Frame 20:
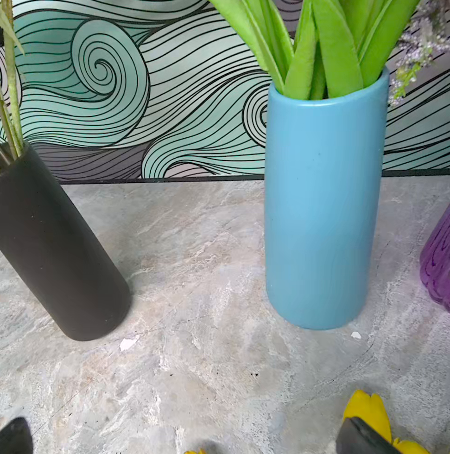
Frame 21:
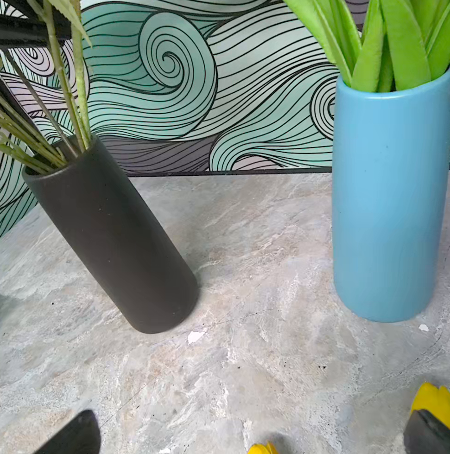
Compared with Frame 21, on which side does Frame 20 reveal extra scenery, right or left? right
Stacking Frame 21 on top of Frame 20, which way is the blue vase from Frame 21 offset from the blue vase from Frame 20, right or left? right
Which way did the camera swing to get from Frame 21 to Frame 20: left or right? right
